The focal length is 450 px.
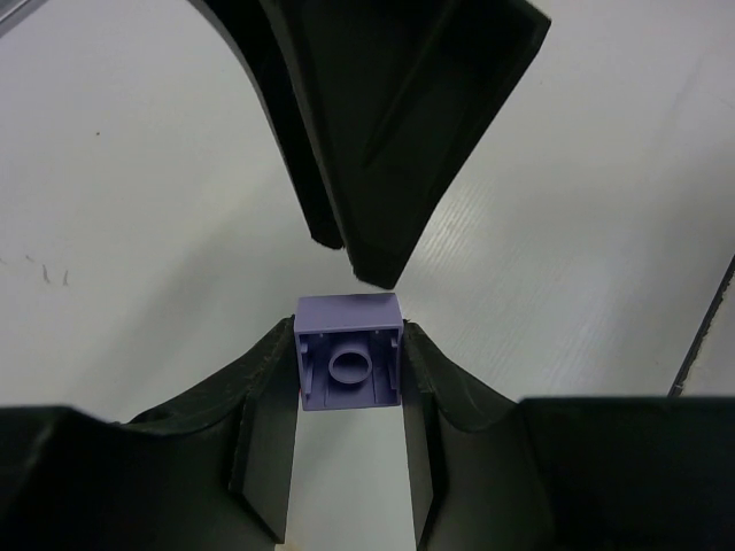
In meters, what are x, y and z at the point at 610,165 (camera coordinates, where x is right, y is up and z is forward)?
(0.230, 0.107, 0.431)

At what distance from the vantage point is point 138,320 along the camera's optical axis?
1.202ft

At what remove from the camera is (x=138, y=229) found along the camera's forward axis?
1.276ft

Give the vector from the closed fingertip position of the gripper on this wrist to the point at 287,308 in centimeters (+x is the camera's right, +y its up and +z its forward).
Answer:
(-6.3, -0.8, 22.7)

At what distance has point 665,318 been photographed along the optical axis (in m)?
0.390

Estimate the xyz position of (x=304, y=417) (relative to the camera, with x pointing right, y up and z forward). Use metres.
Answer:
(-0.052, -0.111, 0.352)

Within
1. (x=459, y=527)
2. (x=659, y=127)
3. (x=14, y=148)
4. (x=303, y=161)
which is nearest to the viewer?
(x=459, y=527)

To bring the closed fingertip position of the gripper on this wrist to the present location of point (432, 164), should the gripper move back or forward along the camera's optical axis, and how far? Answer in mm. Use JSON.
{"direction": "back", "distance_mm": 26}

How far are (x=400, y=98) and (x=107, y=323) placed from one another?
34.6cm

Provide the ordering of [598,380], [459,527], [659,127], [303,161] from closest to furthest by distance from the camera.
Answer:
[459,527], [303,161], [598,380], [659,127]

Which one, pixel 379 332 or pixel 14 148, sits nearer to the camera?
pixel 379 332

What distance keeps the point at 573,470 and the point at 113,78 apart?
20.56 inches

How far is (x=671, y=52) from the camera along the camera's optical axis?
0.476 m

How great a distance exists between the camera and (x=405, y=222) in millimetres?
126

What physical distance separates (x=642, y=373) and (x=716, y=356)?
0.066 m

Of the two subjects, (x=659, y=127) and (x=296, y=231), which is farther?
(x=659, y=127)

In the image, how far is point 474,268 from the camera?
1.294ft

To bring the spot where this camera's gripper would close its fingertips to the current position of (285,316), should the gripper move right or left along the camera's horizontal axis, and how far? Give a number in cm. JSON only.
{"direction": "left", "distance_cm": 6.5}

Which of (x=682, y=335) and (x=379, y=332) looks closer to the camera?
(x=379, y=332)

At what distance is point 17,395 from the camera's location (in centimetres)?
34.5

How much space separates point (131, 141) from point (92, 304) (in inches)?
6.10

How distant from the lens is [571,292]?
392mm

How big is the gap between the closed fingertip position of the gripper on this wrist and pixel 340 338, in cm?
1.6

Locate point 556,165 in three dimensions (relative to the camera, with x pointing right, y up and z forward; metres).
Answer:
(0.177, 0.105, 0.428)

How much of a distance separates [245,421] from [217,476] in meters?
0.014

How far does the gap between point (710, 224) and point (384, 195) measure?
433 millimetres

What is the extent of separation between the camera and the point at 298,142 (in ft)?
0.534
